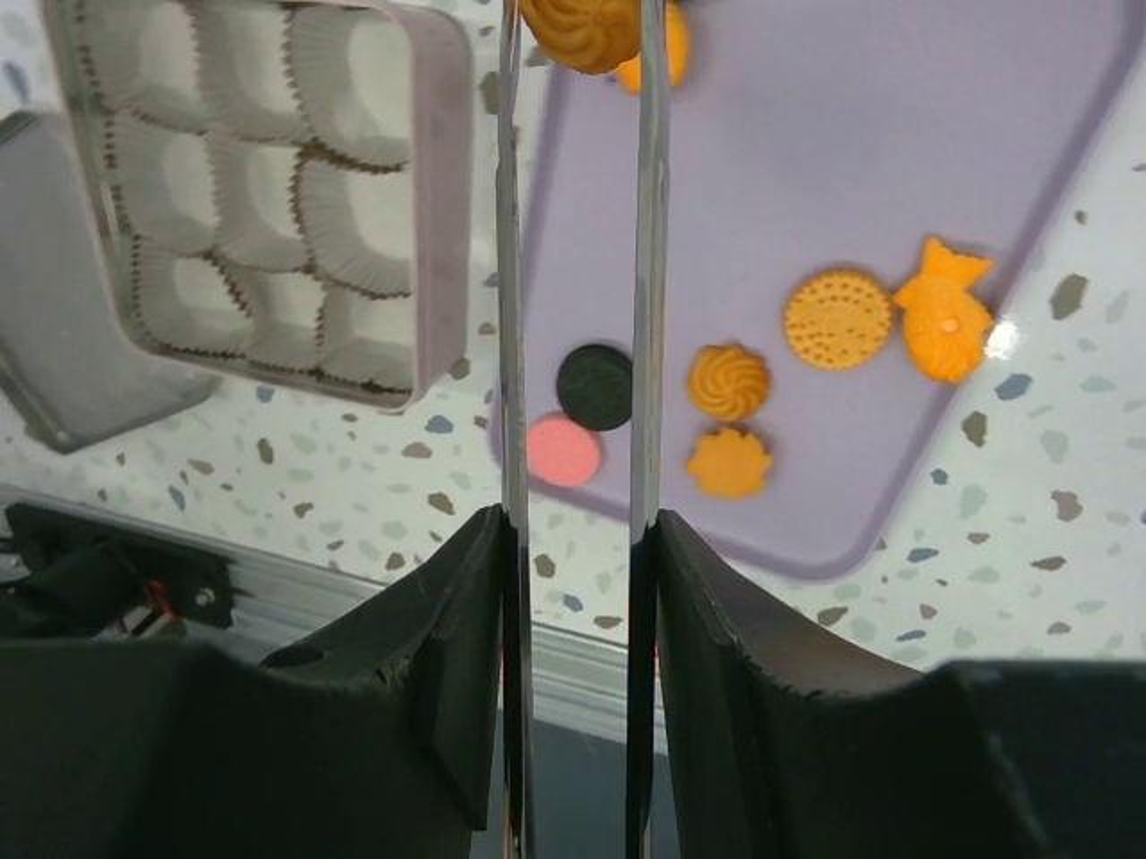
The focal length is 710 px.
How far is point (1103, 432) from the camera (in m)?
0.329
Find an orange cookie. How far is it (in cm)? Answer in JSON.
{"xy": [842, 314], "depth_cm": 32.1}
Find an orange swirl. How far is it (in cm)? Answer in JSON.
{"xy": [729, 380], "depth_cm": 34.9}
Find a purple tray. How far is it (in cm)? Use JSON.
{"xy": [846, 133], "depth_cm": 29.7}
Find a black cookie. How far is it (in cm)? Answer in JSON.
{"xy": [595, 376], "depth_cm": 36.8}
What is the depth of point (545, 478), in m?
0.412
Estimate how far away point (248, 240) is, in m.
0.371
